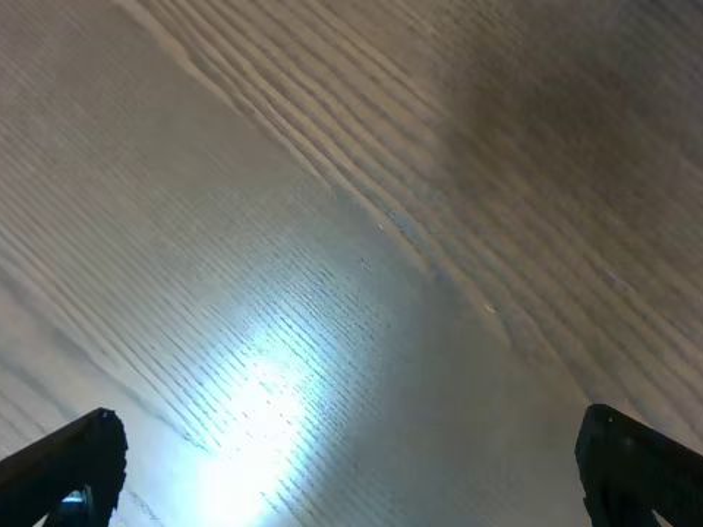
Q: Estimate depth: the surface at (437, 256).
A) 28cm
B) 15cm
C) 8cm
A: A) 28cm
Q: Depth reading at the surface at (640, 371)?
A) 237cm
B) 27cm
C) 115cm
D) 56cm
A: B) 27cm
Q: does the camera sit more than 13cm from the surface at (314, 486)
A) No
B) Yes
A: B) Yes
